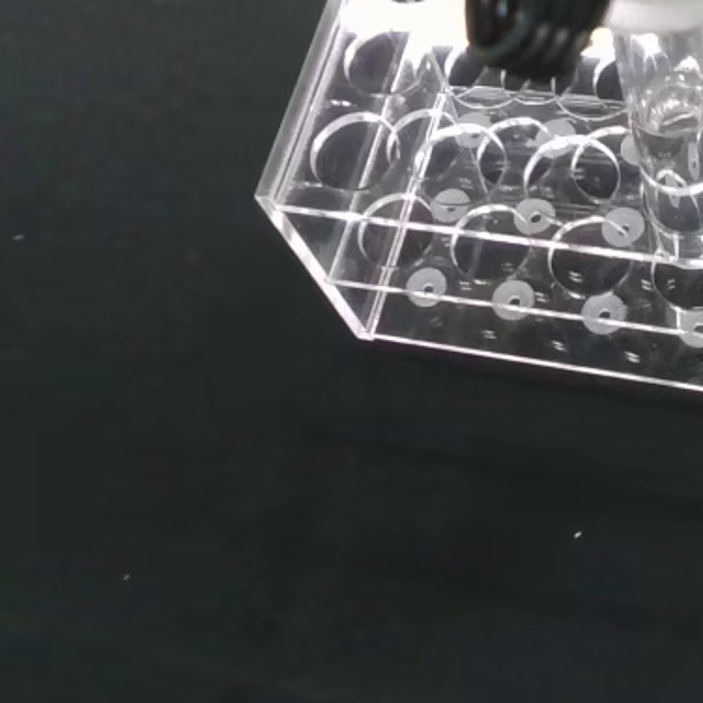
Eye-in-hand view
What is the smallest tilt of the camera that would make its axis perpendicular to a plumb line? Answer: around 61°
